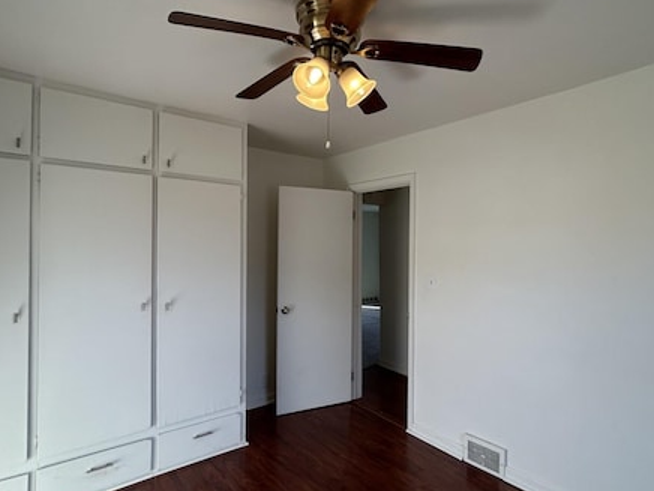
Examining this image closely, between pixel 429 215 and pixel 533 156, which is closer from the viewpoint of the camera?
pixel 533 156

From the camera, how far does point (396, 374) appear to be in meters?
4.63

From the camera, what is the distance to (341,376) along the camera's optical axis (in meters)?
3.76

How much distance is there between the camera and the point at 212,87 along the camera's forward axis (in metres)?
2.34

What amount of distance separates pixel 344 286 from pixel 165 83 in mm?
2251

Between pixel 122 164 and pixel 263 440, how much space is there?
2191 mm

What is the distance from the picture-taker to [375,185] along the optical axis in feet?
11.7

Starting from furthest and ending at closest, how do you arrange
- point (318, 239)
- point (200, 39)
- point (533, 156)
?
point (318, 239) > point (533, 156) > point (200, 39)

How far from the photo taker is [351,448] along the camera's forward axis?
290 centimetres

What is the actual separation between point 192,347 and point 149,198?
1031 millimetres

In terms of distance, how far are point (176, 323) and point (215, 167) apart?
3.64 feet

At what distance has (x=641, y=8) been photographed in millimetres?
1429

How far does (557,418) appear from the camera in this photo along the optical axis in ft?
7.31

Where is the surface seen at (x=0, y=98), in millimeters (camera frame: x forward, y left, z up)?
(2163, 1686, 762)

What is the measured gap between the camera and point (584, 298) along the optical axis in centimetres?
214

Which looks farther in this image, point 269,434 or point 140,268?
point 269,434

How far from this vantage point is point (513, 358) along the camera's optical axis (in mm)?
2455

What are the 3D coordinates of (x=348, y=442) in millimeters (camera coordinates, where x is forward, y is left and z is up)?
(2998, -171, -1481)

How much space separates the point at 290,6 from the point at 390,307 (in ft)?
12.3

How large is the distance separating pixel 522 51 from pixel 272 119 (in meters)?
1.69

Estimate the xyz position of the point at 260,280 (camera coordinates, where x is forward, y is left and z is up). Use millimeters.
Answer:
(3811, 621, -328)

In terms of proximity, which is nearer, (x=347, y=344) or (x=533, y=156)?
(x=533, y=156)

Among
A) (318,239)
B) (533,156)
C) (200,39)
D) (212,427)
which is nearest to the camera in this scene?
(200,39)
